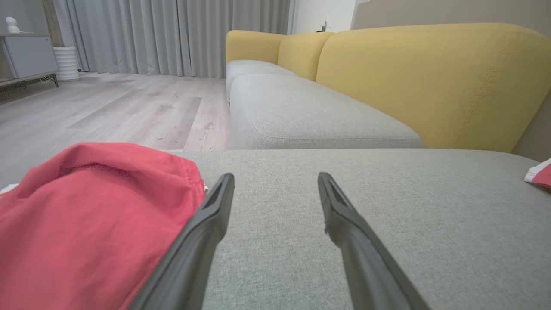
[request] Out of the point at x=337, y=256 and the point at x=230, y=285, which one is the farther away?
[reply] the point at x=337, y=256
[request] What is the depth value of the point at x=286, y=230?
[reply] 7.7 in
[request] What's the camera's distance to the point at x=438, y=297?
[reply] 5.9 in
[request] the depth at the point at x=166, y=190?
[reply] 6.8 in
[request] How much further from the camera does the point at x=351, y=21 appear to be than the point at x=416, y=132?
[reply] 36.0 in
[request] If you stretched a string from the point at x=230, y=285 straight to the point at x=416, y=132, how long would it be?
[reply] 31.6 in
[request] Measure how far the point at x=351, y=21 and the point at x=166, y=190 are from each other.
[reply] 78.5 in
